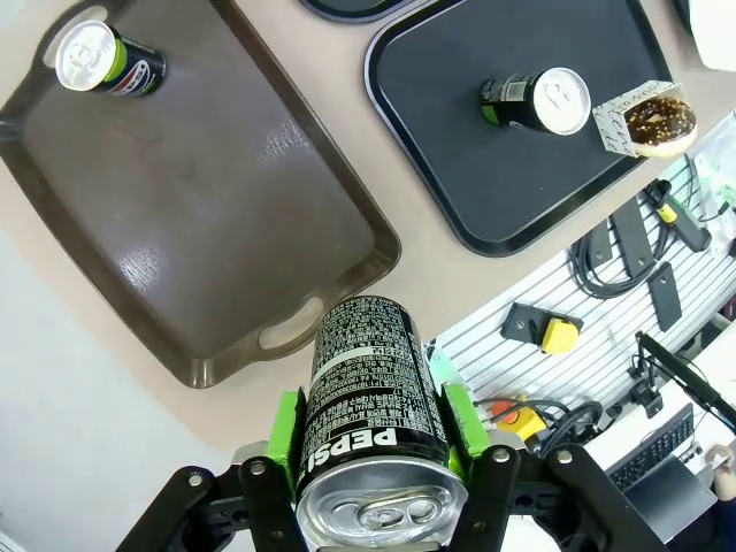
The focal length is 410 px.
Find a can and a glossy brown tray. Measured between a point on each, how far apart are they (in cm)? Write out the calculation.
Can: pixel (376, 485), depth ≈ 9.4 cm
Glossy brown tray: pixel (205, 201), depth ≈ 37.0 cm
Gap across the image ≈ 21.4 cm
Depth gap = 37.0 − 9.4 = 27.6 cm
Distance = √(gap across the image² + depth gap²) = √(21.4² + 27.6²) = 34.9 cm
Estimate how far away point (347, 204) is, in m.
0.39
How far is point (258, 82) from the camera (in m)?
0.33
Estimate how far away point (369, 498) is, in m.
0.10
